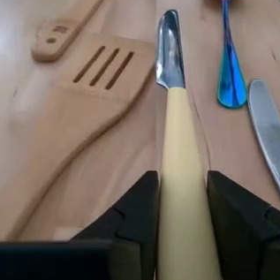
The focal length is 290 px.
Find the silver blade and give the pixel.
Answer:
(169, 36)

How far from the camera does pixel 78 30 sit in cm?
25.2

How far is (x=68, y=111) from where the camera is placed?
181 mm

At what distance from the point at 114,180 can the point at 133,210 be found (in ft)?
0.251

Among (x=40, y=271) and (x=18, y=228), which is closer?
(x=40, y=271)

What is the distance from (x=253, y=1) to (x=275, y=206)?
0.772 feet

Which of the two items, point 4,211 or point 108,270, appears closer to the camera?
point 108,270

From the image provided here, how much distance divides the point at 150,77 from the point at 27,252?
176mm

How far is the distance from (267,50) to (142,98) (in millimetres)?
116

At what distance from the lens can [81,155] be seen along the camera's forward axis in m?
0.160

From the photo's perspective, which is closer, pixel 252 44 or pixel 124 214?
pixel 124 214

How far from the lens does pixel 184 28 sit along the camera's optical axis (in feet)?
0.826

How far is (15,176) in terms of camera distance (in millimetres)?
155

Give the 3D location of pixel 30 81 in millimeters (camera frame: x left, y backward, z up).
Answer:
(78, -209, 42)

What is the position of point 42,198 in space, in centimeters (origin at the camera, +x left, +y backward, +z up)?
(4.9, -14.5, -2.9)

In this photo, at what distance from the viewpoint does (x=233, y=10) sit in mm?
273

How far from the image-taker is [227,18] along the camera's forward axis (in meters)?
0.244

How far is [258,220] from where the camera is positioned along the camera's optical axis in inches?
2.60
